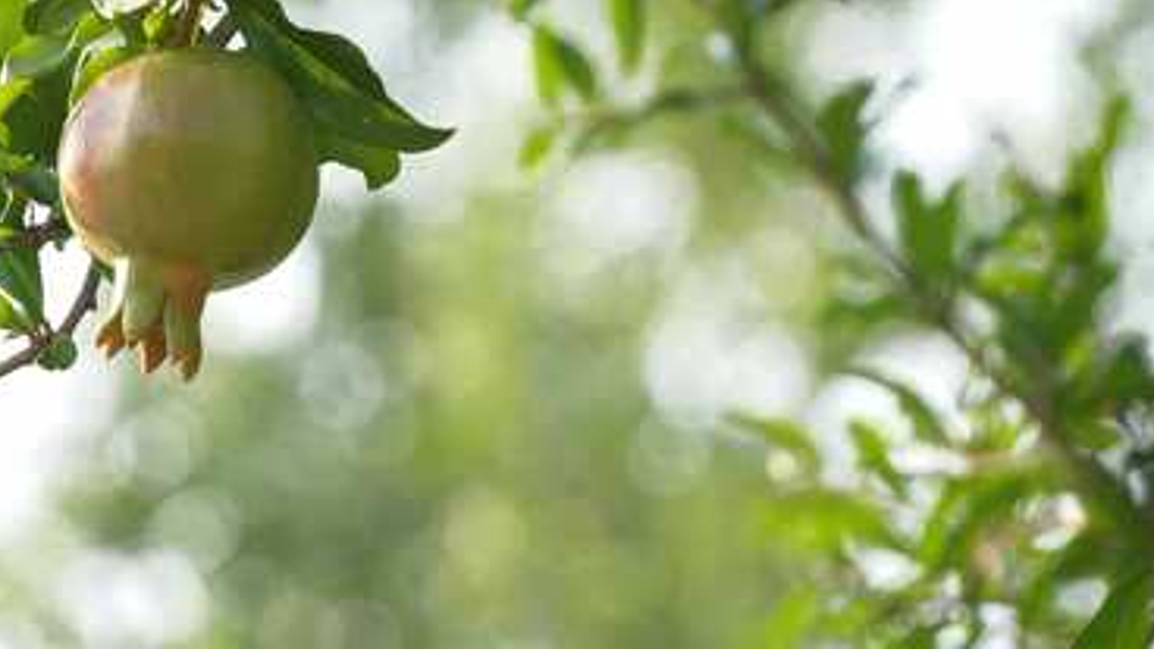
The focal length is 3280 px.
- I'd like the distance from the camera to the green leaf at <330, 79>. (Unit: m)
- 0.958 m
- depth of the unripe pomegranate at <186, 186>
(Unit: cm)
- 89.0 cm
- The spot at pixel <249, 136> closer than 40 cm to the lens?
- nope
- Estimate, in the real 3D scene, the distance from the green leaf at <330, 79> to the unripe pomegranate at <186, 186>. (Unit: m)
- 0.084 m
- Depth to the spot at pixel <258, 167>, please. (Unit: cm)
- 89.5 cm
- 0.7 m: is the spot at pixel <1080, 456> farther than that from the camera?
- yep
